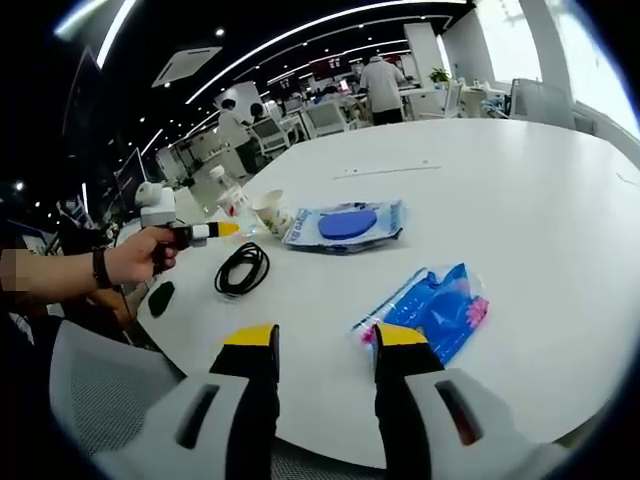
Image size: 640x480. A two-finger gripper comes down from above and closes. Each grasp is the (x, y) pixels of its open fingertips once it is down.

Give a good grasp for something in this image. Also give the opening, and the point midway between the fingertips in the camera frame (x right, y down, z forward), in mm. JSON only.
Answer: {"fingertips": [[209, 290], [240, 270]], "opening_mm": 77, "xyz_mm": [-188, 85, 368]}

